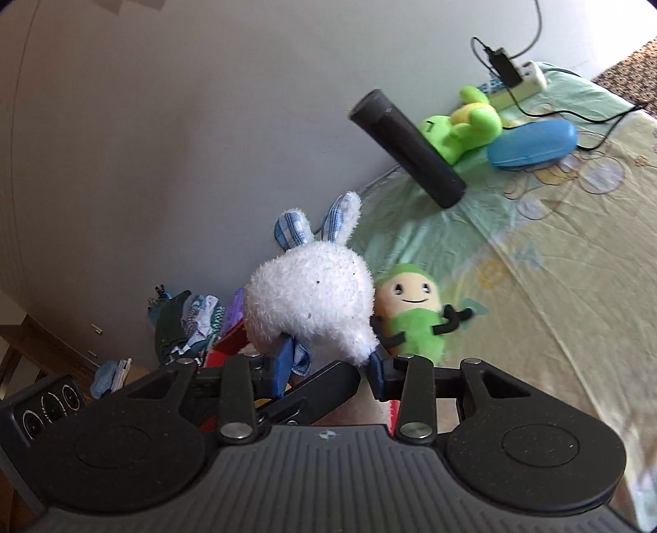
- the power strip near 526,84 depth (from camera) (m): 0.379
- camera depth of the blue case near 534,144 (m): 0.313
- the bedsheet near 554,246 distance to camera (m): 0.257
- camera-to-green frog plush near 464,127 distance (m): 0.407
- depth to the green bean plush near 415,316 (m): 0.298
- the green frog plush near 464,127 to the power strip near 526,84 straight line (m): 0.169
